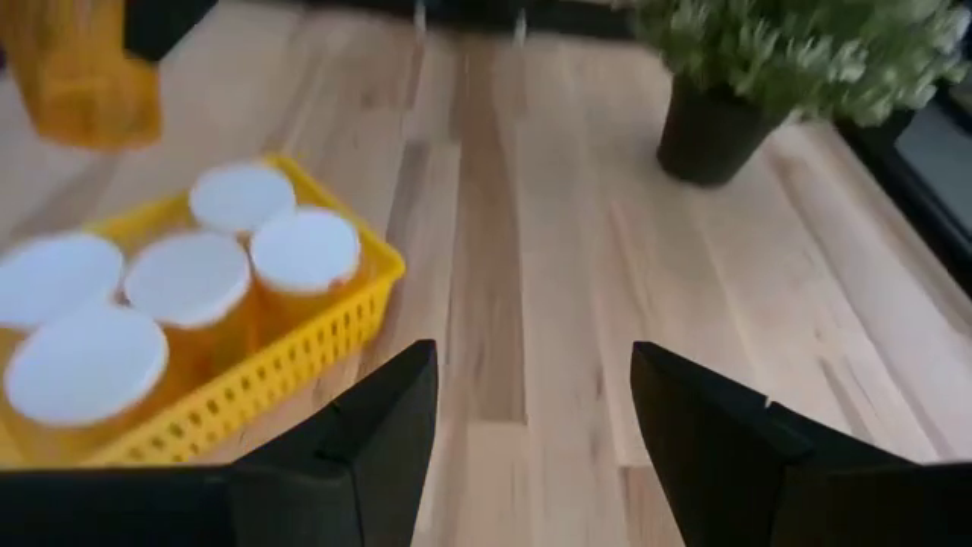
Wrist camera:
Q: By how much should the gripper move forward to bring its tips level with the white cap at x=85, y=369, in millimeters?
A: 50 mm.
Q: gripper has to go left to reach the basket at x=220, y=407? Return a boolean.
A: True
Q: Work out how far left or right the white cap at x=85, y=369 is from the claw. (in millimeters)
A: Left 152 mm.
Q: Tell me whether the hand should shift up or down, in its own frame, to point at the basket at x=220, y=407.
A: Down.
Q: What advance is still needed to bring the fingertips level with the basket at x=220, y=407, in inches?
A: 3 in.
